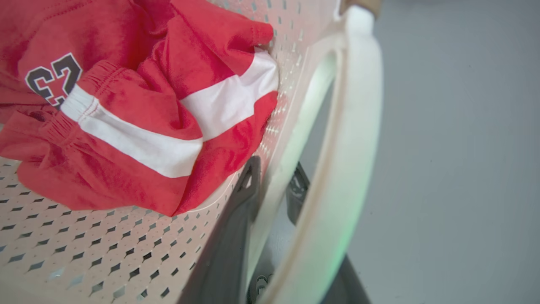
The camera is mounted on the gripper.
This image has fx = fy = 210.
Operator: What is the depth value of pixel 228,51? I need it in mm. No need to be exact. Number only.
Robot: 183
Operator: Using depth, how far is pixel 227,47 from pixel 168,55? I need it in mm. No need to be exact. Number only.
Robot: 61
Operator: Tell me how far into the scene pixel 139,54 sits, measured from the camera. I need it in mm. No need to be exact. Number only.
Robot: 198
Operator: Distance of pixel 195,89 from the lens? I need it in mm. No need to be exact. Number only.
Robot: 204
